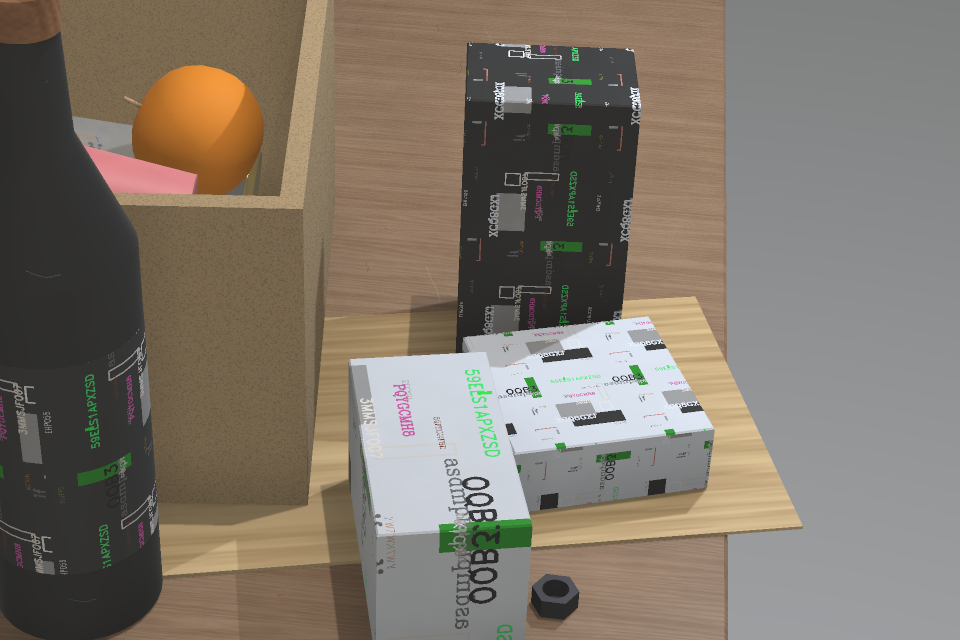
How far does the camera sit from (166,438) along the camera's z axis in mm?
917

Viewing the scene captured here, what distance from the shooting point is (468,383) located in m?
0.91

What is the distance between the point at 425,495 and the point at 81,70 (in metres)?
0.43

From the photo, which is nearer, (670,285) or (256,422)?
(256,422)

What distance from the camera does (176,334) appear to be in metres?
0.88

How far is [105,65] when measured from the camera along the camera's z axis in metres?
1.12

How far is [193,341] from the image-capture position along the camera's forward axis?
886mm

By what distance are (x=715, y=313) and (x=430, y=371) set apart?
252 mm

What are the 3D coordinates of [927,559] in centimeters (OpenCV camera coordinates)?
(50.1, 26.8, 212.6)

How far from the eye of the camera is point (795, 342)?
97.67 inches

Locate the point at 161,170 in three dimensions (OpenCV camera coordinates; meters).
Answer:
(-0.161, -0.075, 0.959)

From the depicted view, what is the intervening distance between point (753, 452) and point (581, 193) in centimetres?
16.2

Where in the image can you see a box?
(545, 186)

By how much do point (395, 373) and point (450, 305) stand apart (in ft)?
0.64

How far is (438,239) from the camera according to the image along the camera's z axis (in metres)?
1.16

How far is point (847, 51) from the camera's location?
10.593ft

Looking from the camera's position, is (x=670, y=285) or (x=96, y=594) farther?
(x=670, y=285)

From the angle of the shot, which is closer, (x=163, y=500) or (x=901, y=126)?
(x=163, y=500)
